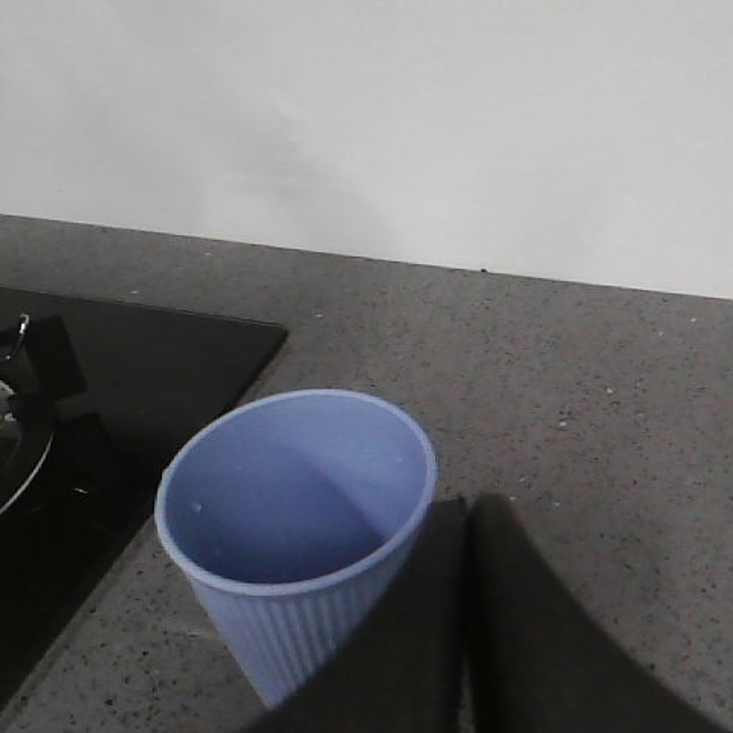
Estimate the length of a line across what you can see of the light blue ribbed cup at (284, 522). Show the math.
True size ≈ 8.2 cm
Endpoints: (203, 604), (397, 410)
Apparent size = √((397 - 203)² + (604 - 410)²) = 274 px
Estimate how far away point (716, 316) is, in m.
0.477
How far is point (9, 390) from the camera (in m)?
0.398
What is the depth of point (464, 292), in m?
0.505
